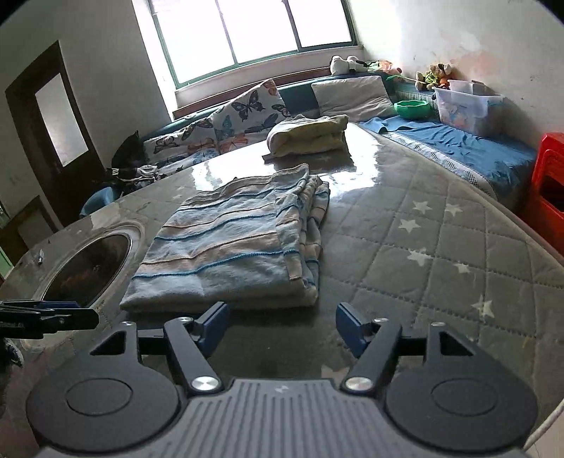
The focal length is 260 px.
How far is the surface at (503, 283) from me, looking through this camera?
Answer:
15.7 centimetres.
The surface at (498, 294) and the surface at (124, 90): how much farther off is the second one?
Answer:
148.9 centimetres.
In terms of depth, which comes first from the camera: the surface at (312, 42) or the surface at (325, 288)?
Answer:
The surface at (325, 288).
